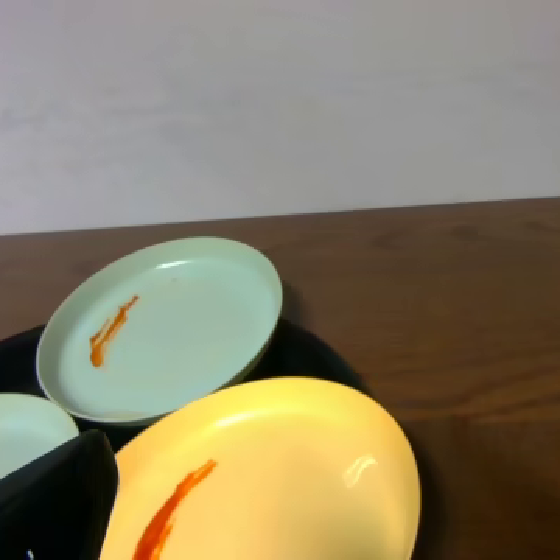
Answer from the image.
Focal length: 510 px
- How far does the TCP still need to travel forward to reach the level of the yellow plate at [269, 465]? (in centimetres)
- The approach-axis offset between the TCP and the yellow plate at [269, 465] is 13.7 cm.
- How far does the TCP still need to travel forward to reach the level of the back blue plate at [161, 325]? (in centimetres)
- The approach-axis offset between the TCP and the back blue plate at [161, 325] is 26.8 cm.
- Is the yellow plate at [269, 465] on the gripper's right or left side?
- In the photo, the yellow plate at [269, 465] is found to the left of the gripper.
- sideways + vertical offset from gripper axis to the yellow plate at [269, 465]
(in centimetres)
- To center the yellow plate at [269, 465] on the tool axis, the gripper moves 4.4 cm left and 13.8 cm down.
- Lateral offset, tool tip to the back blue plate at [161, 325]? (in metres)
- Lining my fingers up with the back blue plate at [161, 325] takes a sideways move of 0.147 m left.
